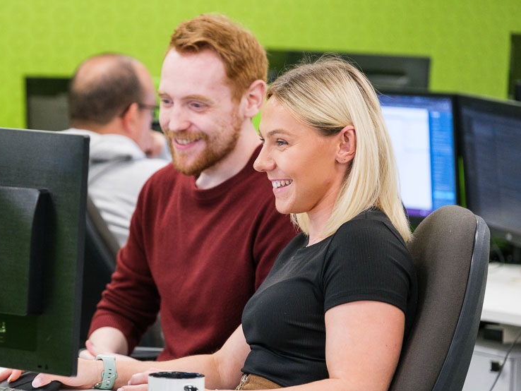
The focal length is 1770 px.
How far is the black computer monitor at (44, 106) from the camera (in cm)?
674.0
